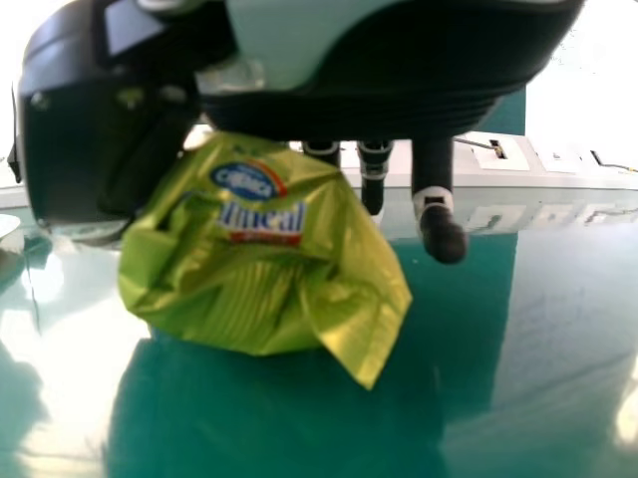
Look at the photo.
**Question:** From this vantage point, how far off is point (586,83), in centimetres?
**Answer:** 74.2

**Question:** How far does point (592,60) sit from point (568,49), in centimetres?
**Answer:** 8.6

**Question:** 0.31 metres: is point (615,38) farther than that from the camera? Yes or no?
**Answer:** Yes.

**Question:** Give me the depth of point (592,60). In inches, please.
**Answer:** 28.7

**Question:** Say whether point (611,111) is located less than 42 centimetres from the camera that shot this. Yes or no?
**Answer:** No.

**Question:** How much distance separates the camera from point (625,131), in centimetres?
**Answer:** 80.6

